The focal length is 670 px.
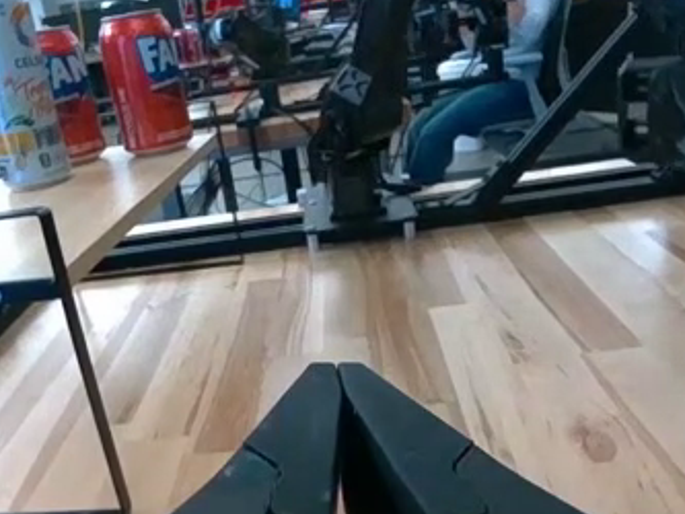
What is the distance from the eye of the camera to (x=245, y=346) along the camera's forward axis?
54.3 centimetres

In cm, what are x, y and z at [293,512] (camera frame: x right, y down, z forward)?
(-0.5, 2.3, 5.9)

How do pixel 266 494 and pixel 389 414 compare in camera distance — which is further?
pixel 389 414

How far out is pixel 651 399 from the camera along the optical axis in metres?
0.413

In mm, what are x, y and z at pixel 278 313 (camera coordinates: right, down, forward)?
(-59, 51, 597)

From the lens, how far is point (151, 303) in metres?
0.657

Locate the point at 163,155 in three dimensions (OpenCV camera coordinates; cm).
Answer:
(-16.2, -9.2, 59.2)

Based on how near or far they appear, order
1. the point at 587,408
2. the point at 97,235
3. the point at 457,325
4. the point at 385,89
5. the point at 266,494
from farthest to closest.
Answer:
the point at 385,89, the point at 457,325, the point at 587,408, the point at 97,235, the point at 266,494

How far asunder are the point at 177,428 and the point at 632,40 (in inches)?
22.98

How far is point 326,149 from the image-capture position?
2.394 ft

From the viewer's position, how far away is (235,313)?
60.9 cm

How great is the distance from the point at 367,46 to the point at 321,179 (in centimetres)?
20.5

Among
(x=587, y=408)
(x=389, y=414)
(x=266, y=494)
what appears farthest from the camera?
(x=587, y=408)

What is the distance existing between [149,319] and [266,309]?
0.116 m

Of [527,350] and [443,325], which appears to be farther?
[443,325]

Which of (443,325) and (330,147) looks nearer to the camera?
(443,325)

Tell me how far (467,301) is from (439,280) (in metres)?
0.056

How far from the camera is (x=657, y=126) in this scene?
399 millimetres

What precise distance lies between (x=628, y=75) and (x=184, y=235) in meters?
0.543

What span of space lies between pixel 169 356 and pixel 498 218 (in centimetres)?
40.8

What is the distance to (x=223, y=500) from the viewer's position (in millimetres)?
61

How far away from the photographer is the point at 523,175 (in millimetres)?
832

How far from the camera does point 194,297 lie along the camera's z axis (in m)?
0.661
